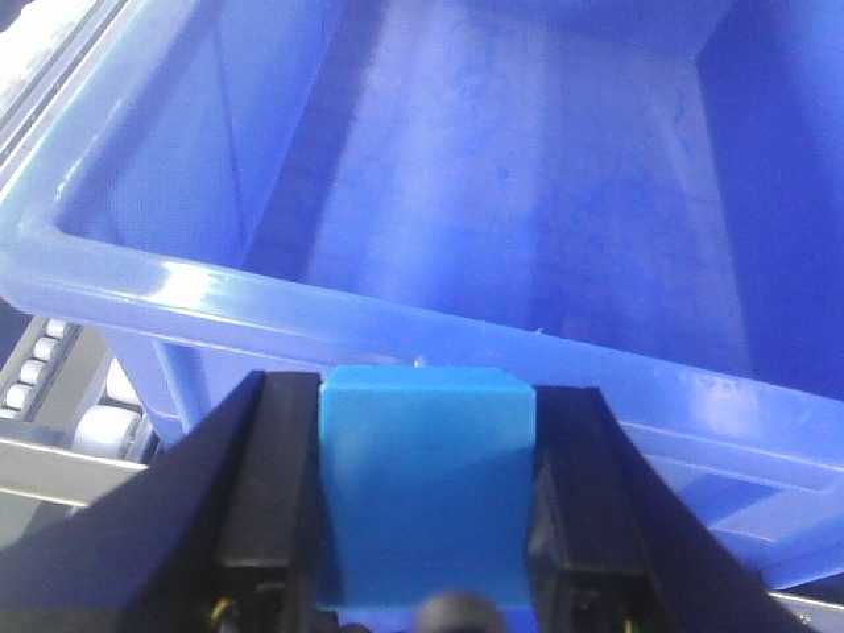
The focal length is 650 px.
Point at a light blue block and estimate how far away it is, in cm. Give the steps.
Position in the image: (426, 462)
Endpoints: (325, 487), (530, 487)
Size in the image = 530 - 325 = 205 px
True size ≈ 3.2 cm
Distance from the camera = focal length * true size / size in the image = 650 * 3.2 / 205 = 10.1 cm
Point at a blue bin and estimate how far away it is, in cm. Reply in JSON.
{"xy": [563, 191], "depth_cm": 46.1}
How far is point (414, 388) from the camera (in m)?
0.099
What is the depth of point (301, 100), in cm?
45.0
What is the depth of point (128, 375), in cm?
25.1
